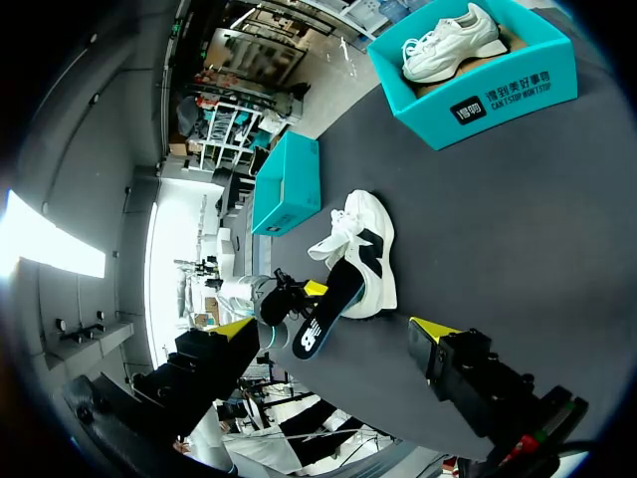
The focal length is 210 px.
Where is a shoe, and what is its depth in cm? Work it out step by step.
Location: (361, 238)
Edge pixels: (336, 211), (389, 308)
Size in the image = sqrt((389 - 336)**2 + (308 - 211)**2) = 111 px
Physical size ~ 23.9 cm
Distance from the camera = focal length * physical size / size in the image = 210 * 23.9 / 111 = 45.2 cm
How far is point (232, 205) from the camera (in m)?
3.322
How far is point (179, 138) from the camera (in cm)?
313.9
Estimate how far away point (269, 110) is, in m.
2.702
